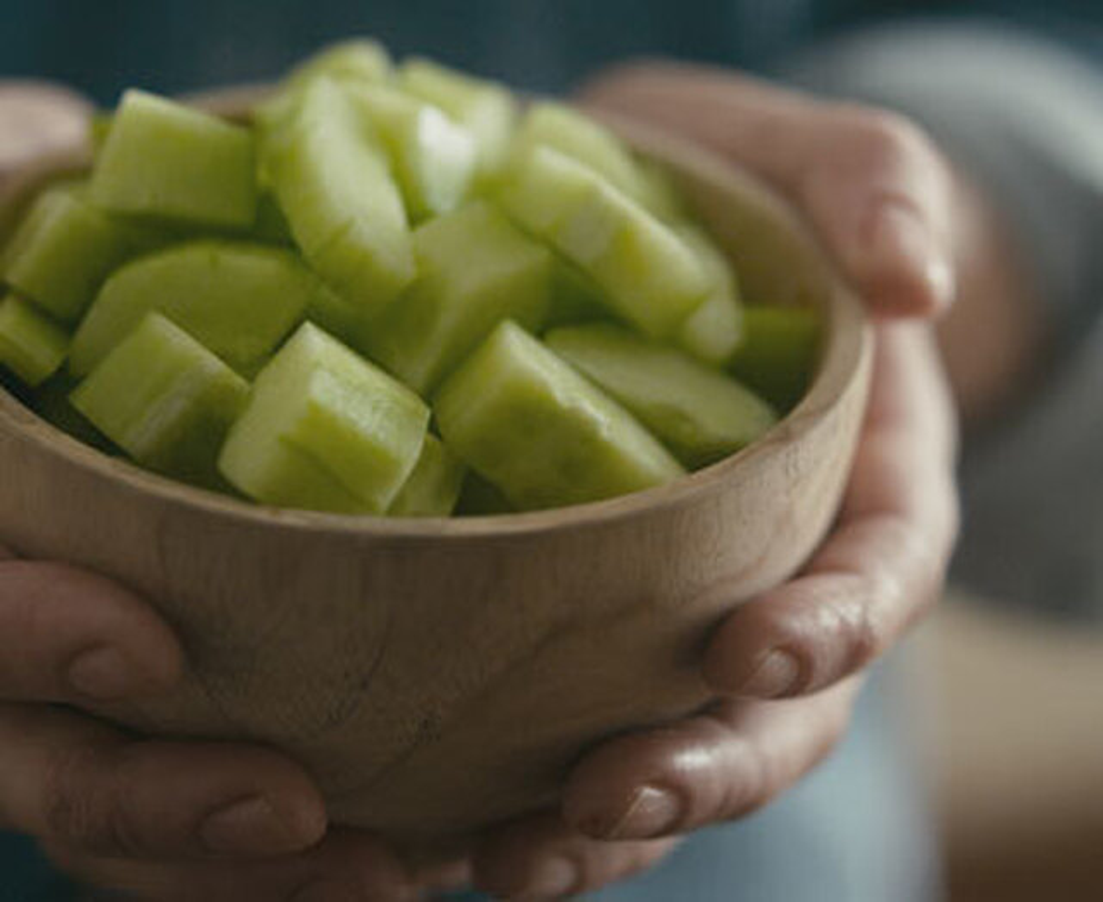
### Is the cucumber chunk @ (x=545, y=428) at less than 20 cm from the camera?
no

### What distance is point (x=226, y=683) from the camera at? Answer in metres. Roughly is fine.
Roughly 0.32 m from the viewpoint.

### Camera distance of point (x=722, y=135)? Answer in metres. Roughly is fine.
Around 0.47 m.

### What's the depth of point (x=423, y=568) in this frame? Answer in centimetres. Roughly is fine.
Around 31 cm.

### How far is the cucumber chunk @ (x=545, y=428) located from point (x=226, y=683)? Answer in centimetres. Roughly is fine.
It comes to 6 cm.

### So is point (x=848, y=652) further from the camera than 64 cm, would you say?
no

